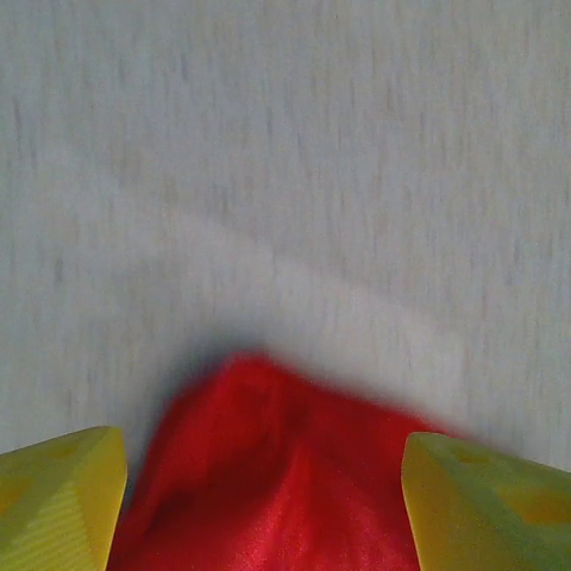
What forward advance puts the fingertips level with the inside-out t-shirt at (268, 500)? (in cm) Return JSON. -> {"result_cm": 7.5}
